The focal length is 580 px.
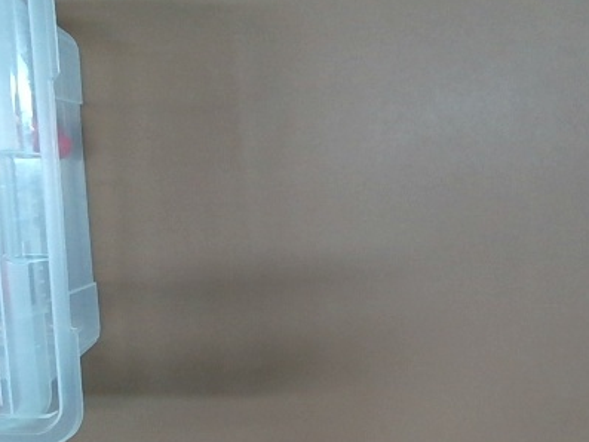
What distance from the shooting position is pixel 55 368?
48.3 cm

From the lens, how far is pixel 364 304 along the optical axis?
24.17 inches

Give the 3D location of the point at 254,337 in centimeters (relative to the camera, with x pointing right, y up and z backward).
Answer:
(-4.3, -12.8, -63.3)

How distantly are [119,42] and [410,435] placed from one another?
521mm

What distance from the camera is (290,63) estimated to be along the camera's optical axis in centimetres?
60.8

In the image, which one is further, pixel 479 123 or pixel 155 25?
pixel 155 25

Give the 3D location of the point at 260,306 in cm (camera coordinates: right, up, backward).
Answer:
(-3.6, -9.3, -62.9)

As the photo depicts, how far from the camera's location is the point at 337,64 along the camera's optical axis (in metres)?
0.60

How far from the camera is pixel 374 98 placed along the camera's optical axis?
0.60 m

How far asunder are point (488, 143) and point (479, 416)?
0.30 meters

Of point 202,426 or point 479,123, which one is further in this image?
point 202,426

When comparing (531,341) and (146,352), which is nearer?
(531,341)

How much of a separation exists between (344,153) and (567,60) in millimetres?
247

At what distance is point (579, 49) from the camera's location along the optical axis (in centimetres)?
56.5

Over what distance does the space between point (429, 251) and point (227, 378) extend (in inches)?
10.37

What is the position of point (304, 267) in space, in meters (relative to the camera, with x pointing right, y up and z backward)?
(0.012, -0.051, -0.620)

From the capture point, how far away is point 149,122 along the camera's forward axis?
63.2 centimetres

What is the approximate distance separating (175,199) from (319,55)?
0.698 feet

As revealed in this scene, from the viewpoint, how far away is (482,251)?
59.2cm

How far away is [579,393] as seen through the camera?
58.6cm

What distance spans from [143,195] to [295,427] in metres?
0.30
